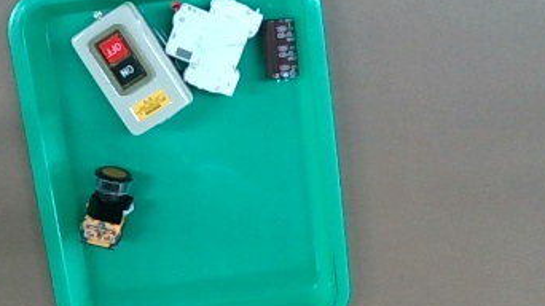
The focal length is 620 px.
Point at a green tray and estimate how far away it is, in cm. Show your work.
Location: (233, 251)
Opposite edges: (34, 174), (333, 138)
Apparent size = sqrt((333 - 34)^2 + (174 - 138)^2) = 301 px
Real size ≈ 26.2 cm
Depth = focal length * real size / apparent size = 620 * 26.2 / 301 = 54.0 cm
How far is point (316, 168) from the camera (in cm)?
55.7
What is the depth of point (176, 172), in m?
0.564
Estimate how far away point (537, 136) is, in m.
0.562
